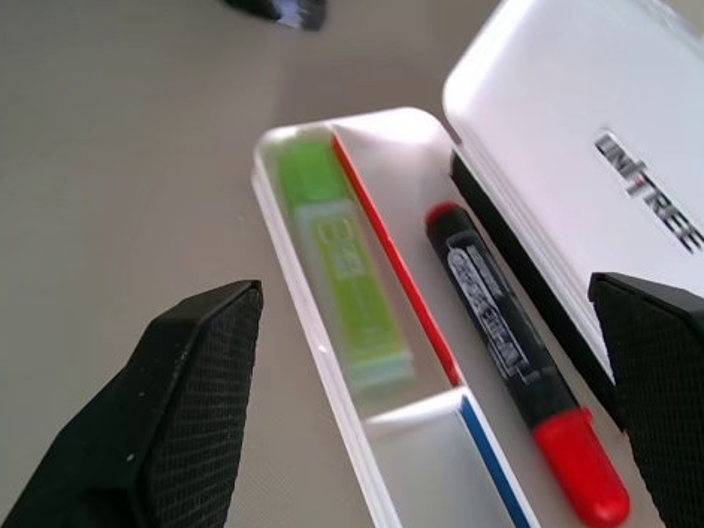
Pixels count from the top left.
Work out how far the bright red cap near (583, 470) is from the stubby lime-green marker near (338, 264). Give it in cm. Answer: About 10.5 centimeters
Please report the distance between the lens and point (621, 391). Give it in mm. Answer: About 92 millimeters
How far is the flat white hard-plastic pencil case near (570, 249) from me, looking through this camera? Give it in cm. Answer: About 21.3 centimeters
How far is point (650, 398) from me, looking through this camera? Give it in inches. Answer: About 3.2 inches
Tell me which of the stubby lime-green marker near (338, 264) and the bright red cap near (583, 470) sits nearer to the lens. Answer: The bright red cap
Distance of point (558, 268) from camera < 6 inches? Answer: No
